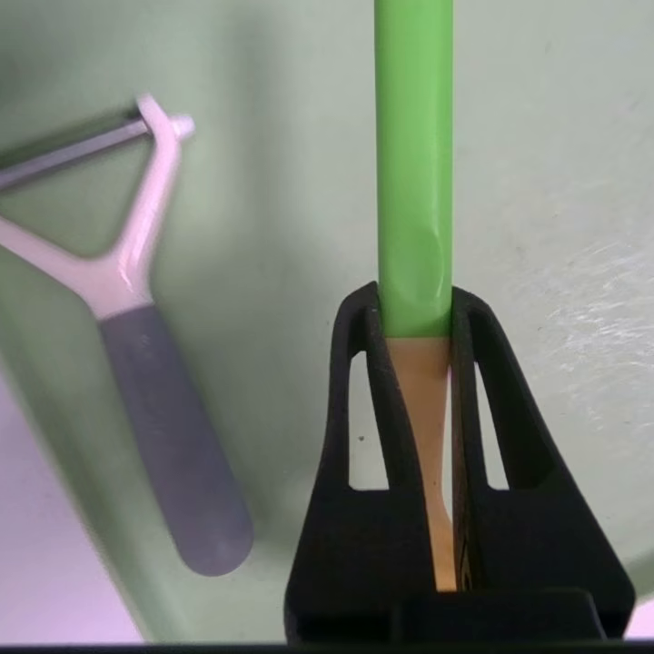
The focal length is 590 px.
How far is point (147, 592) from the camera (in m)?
0.20
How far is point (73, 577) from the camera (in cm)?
19.7
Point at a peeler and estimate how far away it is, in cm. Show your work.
Pixel: (183, 455)
Edge pixels: (63, 133), (220, 574)
Apparent span = √((220 − 63)² + (574 − 133)²) = 468 px
Real span ≈ 14.4 cm
Distance = focal length × real span ÷ apparent span = 590 × 14.4 ÷ 468 = 18.2 cm
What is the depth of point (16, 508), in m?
0.19
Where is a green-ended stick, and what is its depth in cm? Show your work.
Pixel: (421, 239)
Edge pixels: (377, 168), (451, 168)
Apparent span = 451 − 377 = 74 px
Real span ≈ 1.4 cm
Distance = focal length × real span ÷ apparent span = 590 × 1.4 ÷ 74 = 11.2 cm
